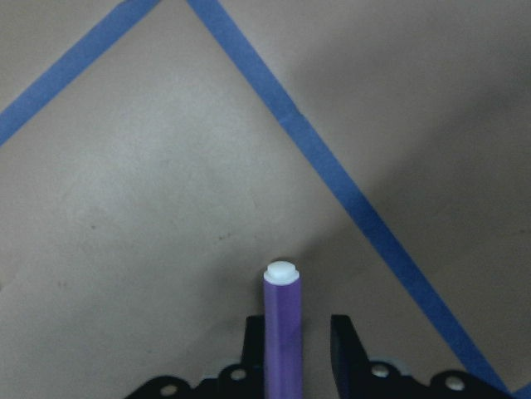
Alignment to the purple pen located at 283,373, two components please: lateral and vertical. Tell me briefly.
Move the gripper 1 cm to the left and 2 cm down.

